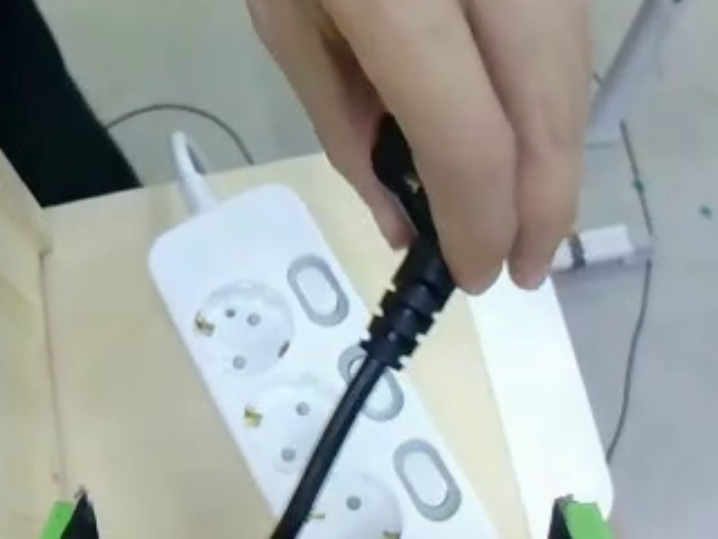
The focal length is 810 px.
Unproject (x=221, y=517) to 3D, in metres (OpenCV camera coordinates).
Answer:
(-0.056, 0.102, 0.319)

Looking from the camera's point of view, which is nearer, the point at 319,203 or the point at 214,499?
the point at 214,499

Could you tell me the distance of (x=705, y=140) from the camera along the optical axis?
1551 mm

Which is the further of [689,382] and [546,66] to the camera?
[689,382]

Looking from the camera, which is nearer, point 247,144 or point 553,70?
point 553,70

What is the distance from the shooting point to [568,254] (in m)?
1.38

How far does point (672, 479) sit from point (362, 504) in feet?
3.84

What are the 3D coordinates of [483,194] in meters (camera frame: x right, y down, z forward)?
(0.026, -0.016, 0.166)

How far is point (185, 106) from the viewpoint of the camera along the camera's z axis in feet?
5.03

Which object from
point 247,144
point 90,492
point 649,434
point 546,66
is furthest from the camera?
point 247,144

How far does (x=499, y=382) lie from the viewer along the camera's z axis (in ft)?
1.13

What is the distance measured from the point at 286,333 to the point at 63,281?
11.7cm

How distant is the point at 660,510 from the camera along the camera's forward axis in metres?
1.27

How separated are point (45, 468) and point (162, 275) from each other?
0.09 meters

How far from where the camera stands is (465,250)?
0.17 metres

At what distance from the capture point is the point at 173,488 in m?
0.32

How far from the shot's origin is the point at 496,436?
335mm

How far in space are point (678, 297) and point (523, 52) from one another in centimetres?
137.7

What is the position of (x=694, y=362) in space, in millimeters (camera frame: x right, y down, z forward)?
(603, 162, 1368)

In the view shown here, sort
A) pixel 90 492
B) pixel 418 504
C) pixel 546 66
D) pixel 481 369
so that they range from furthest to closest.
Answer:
pixel 481 369 → pixel 90 492 → pixel 418 504 → pixel 546 66

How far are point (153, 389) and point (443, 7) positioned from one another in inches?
9.37

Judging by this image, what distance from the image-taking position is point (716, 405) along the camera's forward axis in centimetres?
134.1

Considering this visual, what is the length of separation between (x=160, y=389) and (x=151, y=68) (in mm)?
1352
